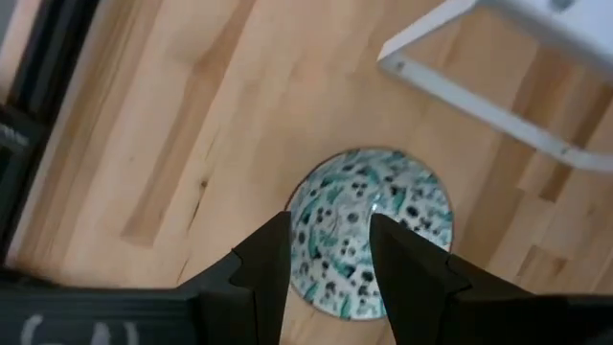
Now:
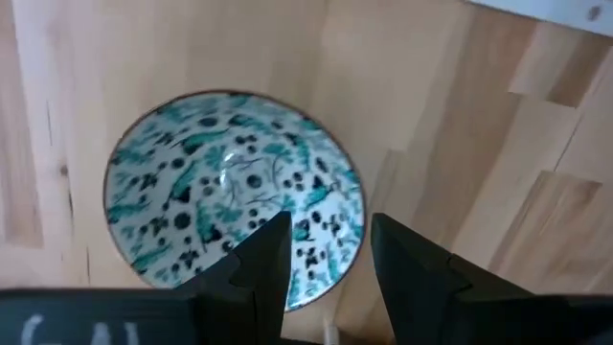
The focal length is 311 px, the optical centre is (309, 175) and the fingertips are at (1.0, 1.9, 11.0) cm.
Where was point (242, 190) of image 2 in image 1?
[342, 222]
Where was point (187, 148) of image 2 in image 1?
[322, 183]
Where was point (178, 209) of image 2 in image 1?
[301, 228]
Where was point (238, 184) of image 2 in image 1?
[340, 218]
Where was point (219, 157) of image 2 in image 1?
[336, 195]
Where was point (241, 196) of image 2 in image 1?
[340, 228]
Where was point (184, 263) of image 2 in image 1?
[305, 269]
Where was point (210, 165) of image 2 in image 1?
[328, 199]
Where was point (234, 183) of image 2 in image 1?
[338, 216]
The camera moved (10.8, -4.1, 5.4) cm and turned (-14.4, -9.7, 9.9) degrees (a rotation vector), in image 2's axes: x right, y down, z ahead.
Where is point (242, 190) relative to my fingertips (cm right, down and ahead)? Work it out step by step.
Match in image 1: (342, 222)
Lens distortion: small
Without the rotation = (342, 222) rotated by (14.4, 9.7, -9.9) degrees = (398, 133)
Parallax in x = 398 − 242 = 156 px
Pixels from centre = 398 − 309 = 89 px
Depth = (focal length × move right − pixels from centre × move ahead) / parallax = (311 × 10.8 − 89 × 5.4) / 156 = (3358.8 − 480.6) / 156 = 2878.2 / 156 = 18.4 cm
Right of the camera = (x − centre x) × depth / focal length = (242 − 309) × 18.4 / 311 = -4.0 cm
Down from the camera = (y − centre y) × depth / focal length = (190 − 175) × 18.4 / 311 = 0.9 cm
Offset = (right, down, depth) − fingertips = (-4.0, 0.9, 18.4) − (1.0, 1.9, 11.0) = (-5.0, -1.0, 7.4) cm
Between the fingers? no
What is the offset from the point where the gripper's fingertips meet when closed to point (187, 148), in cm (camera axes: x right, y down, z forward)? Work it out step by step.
Match in image 1: (322, 183)
Lens distortion: small
Without the rotation = (322, 183) rotated by (14.4, 9.7, -9.9) degrees = (371, 96)
Parallax in x = 371 − 187 = 184 px
Pixels from centre = 371 − 309 = 62 px
Depth = (focal length × move right − pixels from centre × move ahead) / parallax = (311 × 10.8 − 62 × 5.4) / 184 = (3358.8 − 334.8) / 184 = 3024 / 184 = 16.4 cm
Right of the camera = (x − centre x) × depth / focal length = (187 − 309) × 16.4 / 311 = -6.4 cm
Down from the camera = (y − centre y) × depth / focal length = (148 − 175) × 16.4 / 311 = -1.4 cm
Offset = (right, down, depth) − fingertips = (-6.4, -1.4, 16.4) − (1.0, 1.9, 11.0) = (-7.4, -3.3, 5.4) cm
Between the fingers? no
